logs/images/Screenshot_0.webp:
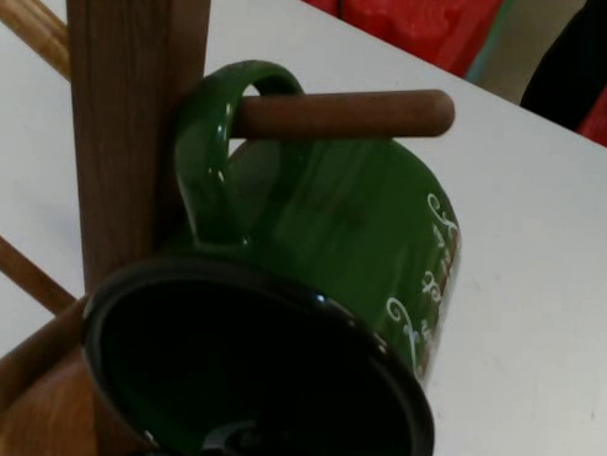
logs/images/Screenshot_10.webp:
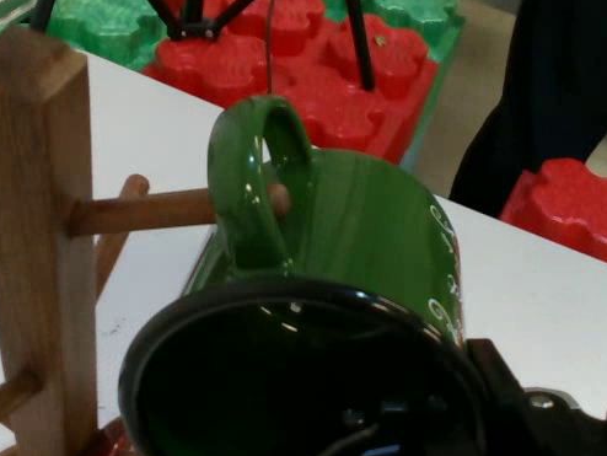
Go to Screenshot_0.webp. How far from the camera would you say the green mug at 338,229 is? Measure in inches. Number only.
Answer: 7.0
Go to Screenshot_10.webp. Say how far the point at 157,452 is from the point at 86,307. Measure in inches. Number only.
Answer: 3.0
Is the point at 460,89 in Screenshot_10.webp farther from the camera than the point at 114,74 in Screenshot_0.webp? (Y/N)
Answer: Y
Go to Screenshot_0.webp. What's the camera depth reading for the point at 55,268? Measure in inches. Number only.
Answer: 18.2
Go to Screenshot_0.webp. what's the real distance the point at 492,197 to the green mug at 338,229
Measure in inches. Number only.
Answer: 16.3
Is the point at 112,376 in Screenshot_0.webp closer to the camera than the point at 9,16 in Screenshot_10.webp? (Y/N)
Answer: Y
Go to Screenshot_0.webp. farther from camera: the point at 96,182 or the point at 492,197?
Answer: point at 492,197
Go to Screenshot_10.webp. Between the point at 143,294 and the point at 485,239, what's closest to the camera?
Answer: point at 143,294
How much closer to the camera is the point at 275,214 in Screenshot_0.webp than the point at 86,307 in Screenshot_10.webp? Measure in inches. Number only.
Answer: 2.4
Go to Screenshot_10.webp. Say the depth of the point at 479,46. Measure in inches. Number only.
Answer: 74.3
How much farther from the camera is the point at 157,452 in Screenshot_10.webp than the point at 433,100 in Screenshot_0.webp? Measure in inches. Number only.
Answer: 1.2
